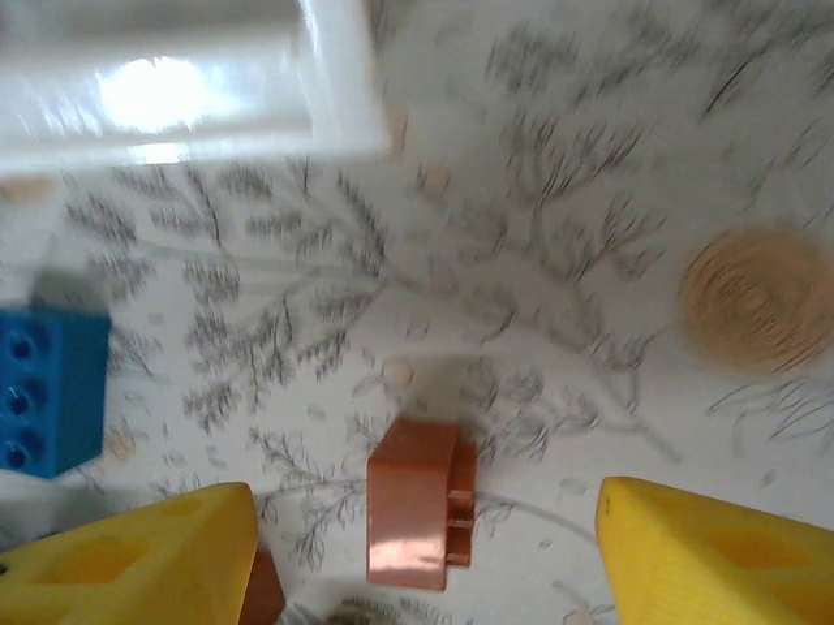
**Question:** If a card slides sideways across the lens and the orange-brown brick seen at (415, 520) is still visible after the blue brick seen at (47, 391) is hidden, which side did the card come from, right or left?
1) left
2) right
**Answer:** 1)

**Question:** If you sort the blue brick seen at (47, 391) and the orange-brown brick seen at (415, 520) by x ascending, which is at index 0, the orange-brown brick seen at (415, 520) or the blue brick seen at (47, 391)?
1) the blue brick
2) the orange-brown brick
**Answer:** 1)

